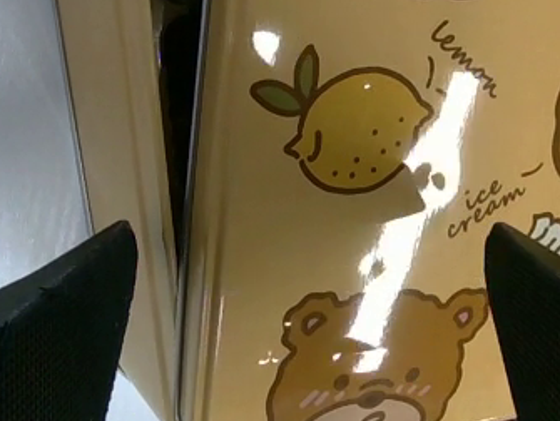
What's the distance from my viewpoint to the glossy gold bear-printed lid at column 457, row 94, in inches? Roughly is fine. 6 in
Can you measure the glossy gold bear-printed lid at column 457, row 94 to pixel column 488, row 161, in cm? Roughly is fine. 2 cm
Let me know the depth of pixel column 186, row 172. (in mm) 149 mm
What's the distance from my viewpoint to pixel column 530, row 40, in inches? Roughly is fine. 6 in
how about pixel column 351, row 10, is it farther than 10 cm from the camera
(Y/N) Y
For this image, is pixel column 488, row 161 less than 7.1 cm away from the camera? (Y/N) N
